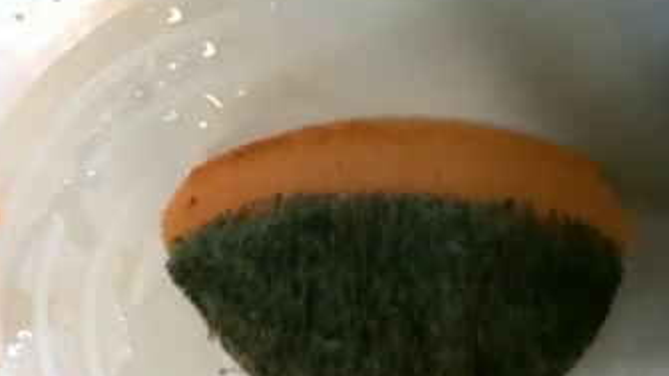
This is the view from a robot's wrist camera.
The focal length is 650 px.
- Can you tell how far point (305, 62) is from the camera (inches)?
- 3.8 inches
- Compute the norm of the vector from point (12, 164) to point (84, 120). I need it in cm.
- 1.3 centimeters
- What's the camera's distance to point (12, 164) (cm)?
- 10.1 centimeters
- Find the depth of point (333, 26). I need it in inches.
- 3.7 inches
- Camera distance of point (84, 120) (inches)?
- 3.9 inches
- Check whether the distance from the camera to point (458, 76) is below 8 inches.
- Yes
